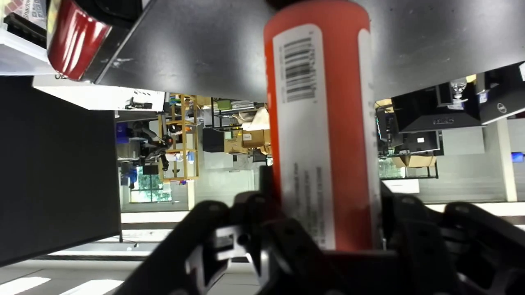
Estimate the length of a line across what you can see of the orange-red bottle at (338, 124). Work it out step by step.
Physical size ≈ 4.5 cm
Edge pixels: (271, 129), (375, 122)
Size in pixels = √((375 − 271)² + (129 − 122)²) = 104 px
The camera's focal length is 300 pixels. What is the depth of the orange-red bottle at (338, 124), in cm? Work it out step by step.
Distance = focal length × physical size / size in pixels = 300 × 4.5 / 104 = 13.0 cm
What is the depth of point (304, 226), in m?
0.126
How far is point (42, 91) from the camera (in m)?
1.341
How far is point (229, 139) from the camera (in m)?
3.731
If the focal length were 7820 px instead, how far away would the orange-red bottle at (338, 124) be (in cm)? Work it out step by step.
Distance = focal length × physical size / size in pixels = 7820 × 4.5 / 104 = 338.4 cm
